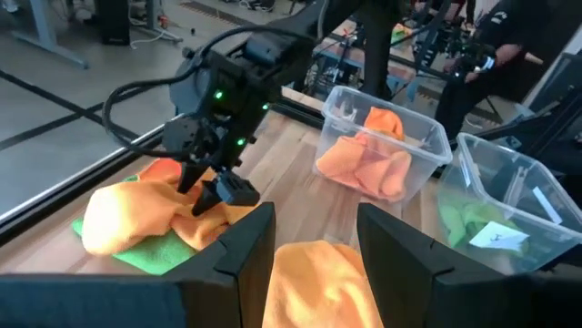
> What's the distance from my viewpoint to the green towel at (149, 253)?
36.9 centimetres
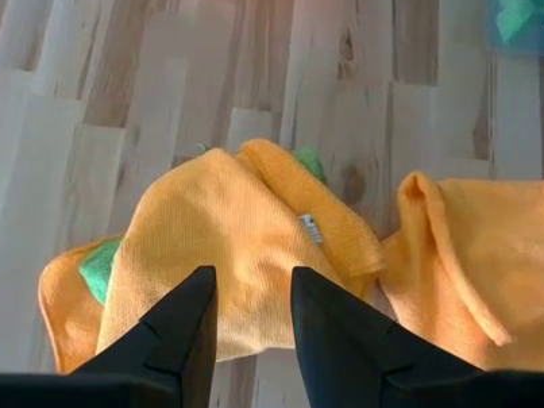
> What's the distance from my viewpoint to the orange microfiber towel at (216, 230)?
30.3 centimetres
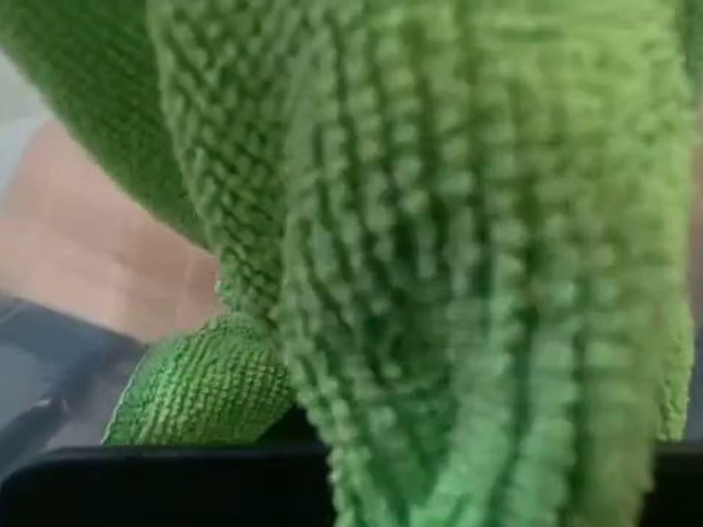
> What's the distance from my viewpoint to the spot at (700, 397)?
21.5 centimetres
